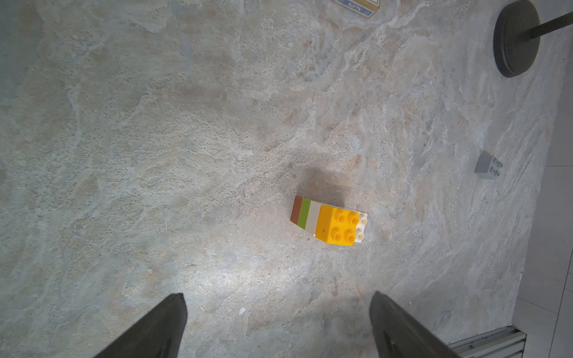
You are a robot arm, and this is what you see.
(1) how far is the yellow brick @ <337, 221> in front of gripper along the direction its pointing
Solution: 8.4 cm
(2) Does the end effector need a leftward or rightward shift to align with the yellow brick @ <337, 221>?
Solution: Right
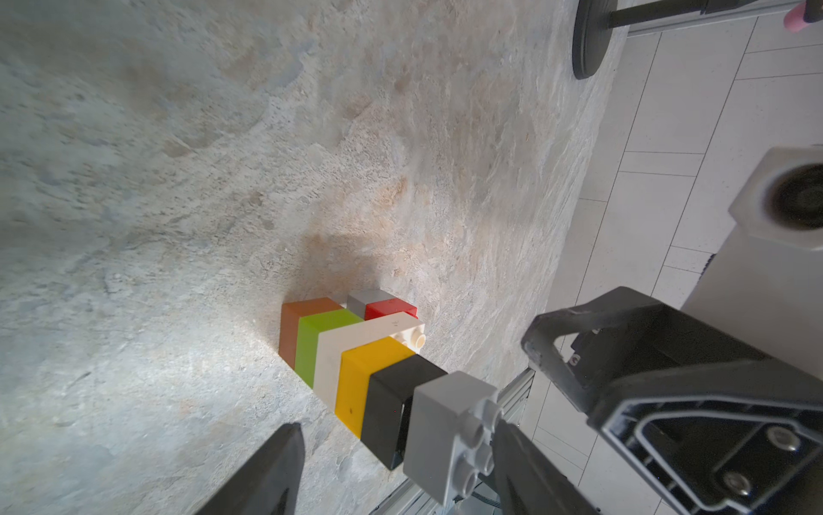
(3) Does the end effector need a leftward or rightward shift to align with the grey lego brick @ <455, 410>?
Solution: Right
